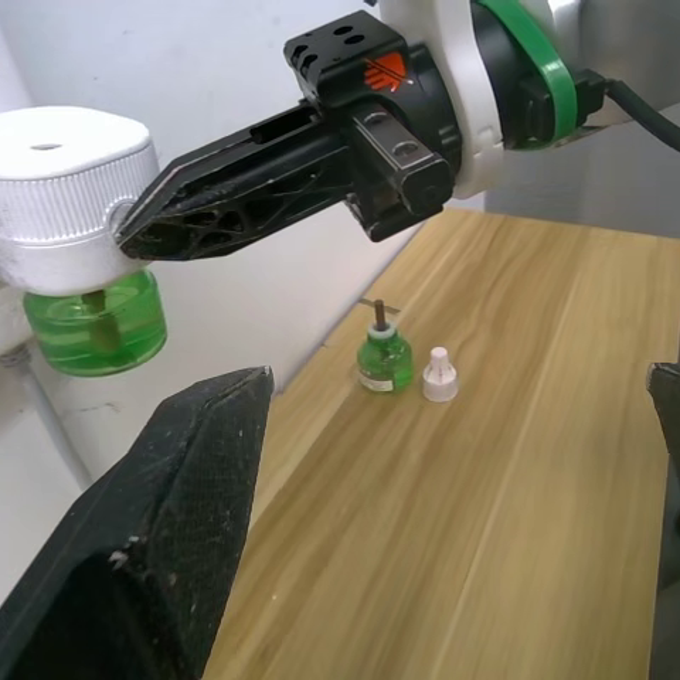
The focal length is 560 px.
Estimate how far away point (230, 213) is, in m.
0.163
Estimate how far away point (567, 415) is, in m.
0.422
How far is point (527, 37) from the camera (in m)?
0.167
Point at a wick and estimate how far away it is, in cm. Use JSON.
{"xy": [384, 357], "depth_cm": 44.0}
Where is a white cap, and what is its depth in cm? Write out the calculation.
Position in the image: (439, 374)
Endpoints: (440, 347), (440, 403)
Apparent size = 403 − 347 = 56 px
Actual size ≈ 4.6 cm
Depth = focal length × actual size ÷ apparent size = 560 × 4.6 ÷ 56 = 46.0 cm
